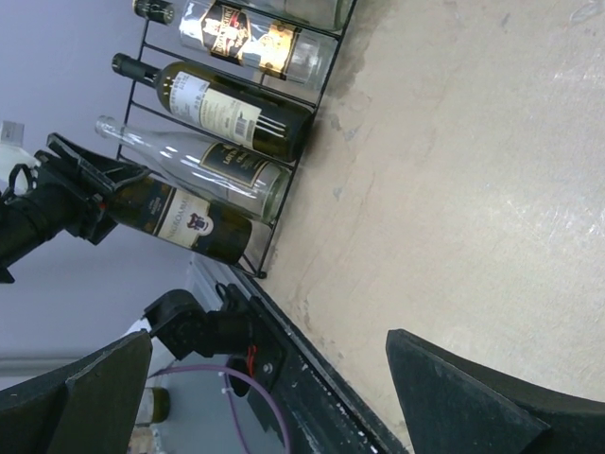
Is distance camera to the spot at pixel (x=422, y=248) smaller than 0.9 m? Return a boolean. true
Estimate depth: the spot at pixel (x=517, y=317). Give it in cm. 30.8
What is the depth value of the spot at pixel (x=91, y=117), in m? 0.679
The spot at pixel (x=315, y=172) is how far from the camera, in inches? 21.3
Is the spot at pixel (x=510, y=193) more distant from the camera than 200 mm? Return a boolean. true
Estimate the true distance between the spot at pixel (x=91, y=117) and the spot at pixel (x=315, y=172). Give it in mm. 419
